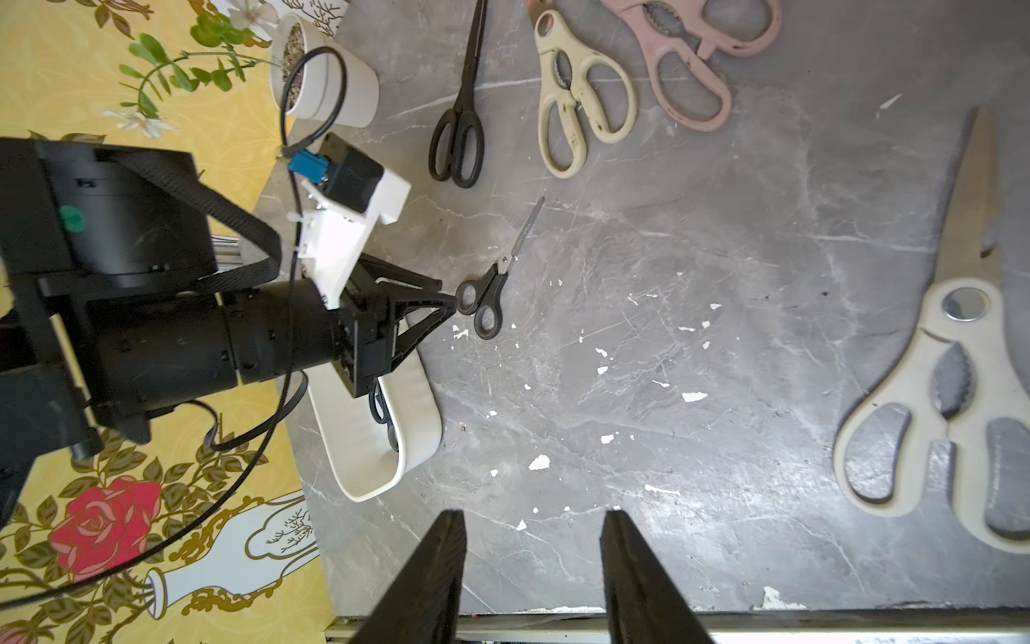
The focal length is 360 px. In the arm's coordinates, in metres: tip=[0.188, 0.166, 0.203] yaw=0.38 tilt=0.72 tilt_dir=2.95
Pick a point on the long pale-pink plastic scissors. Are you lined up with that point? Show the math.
Long pale-pink plastic scissors: at (656, 43)
Where the gripper would land if it went straight down: (694, 376)
Offset right in the picture ≈ -0.034 m
Offset up in the picture ≈ 0.216 m
Picture right, in the arm's axes = (cos(yaw), sin(yaw)) = (cos(0.38), sin(0.38)) = (0.929, 0.371)
Picture up, in the arm's axes = (-sin(yaw), cos(yaw)) = (-0.371, 0.929)
Move = offset right × picture right + offset up × picture up = -0.034 × (0.929, 0.371) + 0.216 × (-0.371, 0.929) = (-0.112, 0.188) m
New position = tip + move = (0.188, 0.166) + (-0.112, 0.188) = (0.076, 0.354) m
Distance to move = √((-0.112)² + 0.188²) = 0.219 m
Lined up (within 0.02 m)? 0.219 ≥ 0.02, so no
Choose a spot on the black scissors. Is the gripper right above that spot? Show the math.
Black scissors: at (459, 117)
Where the gripper would land if it went straight down: (694, 376)
Offset right in the picture ≈ -0.223 m
Offset up in the picture ≈ 0.214 m
Picture right, in the arm's axes = (cos(yaw), sin(yaw)) = (cos(0.38), sin(0.38)) = (0.929, 0.371)
Picture up, in the arm's axes = (-sin(yaw), cos(yaw)) = (-0.371, 0.929)
Move = offset right × picture right + offset up × picture up = -0.223 × (0.929, 0.371) + 0.214 × (-0.371, 0.929) = (-0.287, 0.116) m
New position = tip + move = (0.188, 0.166) + (-0.287, 0.116) = (-0.099, 0.282) m
Distance to move = √((-0.287)² + 0.116²) = 0.310 m
Lined up (within 0.02 m)? 0.310 ≥ 0.02, so no
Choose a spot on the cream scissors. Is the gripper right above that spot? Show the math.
Cream scissors: at (552, 34)
Where the gripper would land if it went straight down: (694, 376)
Offset right in the picture ≈ -0.115 m
Offset up in the picture ≈ 0.247 m
Picture right, in the arm's axes = (cos(yaw), sin(yaw)) = (cos(0.38), sin(0.38)) = (0.929, 0.371)
Picture up, in the arm's axes = (-sin(yaw), cos(yaw)) = (-0.371, 0.929)
Move = offset right × picture right + offset up × picture up = -0.115 × (0.929, 0.371) + 0.247 × (-0.371, 0.929) = (-0.198, 0.187) m
New position = tip + move = (0.188, 0.166) + (-0.198, 0.187) = (-0.010, 0.353) m
Distance to move = √((-0.198)² + 0.187²) = 0.272 m
Lined up (within 0.02 m)? 0.272 ≥ 0.02, so no
